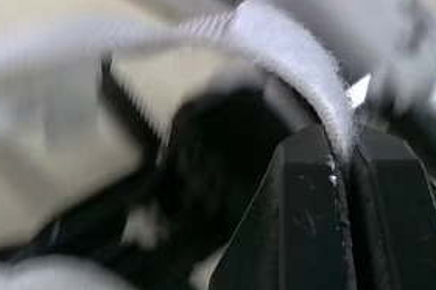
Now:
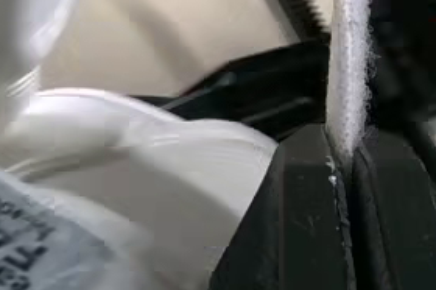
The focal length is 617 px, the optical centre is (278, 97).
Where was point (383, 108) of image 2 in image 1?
[206, 236]
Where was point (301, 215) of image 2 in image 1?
on the gripper
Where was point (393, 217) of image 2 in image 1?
on the gripper
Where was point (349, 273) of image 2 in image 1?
on the gripper
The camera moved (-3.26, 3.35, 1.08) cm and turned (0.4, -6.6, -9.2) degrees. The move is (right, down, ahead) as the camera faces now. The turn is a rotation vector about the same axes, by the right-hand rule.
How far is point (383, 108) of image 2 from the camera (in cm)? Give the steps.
Same point in image 1: (206, 236)
Lens distortion: small
Without the rotation = (206, 236) rotated by (-0.4, 6.6, 9.2) degrees = (256, 232)
Parallax in x = 256 − 383 = -127 px
Pixels from centre = 256 − 278 = -22 px
Depth = (focal length × move right − pixels from centre × move ahead) / parallax = (617 × (-3.26) − (-22) × 1.08) / (-127) = (-2011.42 − (-23.76)) / (-127) = -1987.66 / (-127) = 15.7 cm
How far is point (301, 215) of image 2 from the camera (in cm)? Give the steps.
Same point in image 1: it moves with the camera, so can't triangulate
Estimated depth ≈ 6.8 cm
